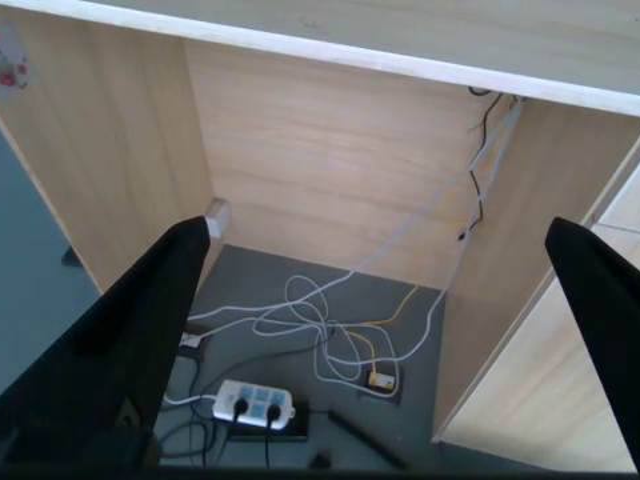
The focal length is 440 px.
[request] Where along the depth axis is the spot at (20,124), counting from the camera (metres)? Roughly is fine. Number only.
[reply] 0.51
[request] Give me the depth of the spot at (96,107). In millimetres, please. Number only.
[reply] 656
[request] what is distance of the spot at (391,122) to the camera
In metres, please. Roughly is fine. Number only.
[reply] 0.99
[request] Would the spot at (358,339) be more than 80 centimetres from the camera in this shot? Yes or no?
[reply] Yes
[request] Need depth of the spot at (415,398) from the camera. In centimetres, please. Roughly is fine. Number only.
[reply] 116
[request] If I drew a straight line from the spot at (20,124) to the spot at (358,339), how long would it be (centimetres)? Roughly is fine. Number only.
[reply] 97
